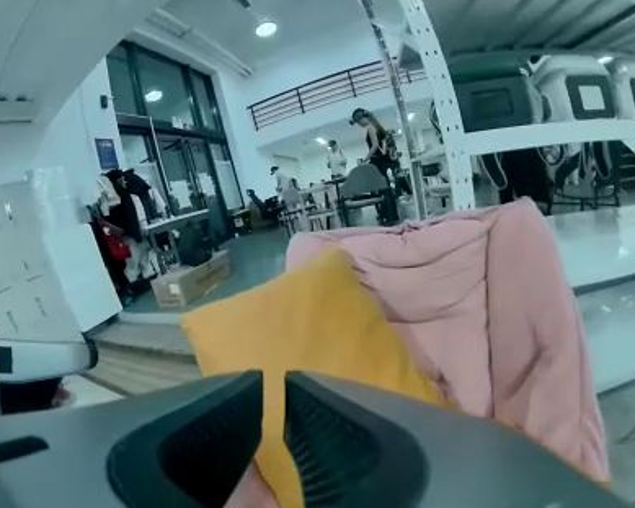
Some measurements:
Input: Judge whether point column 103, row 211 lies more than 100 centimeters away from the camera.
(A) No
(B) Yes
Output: B
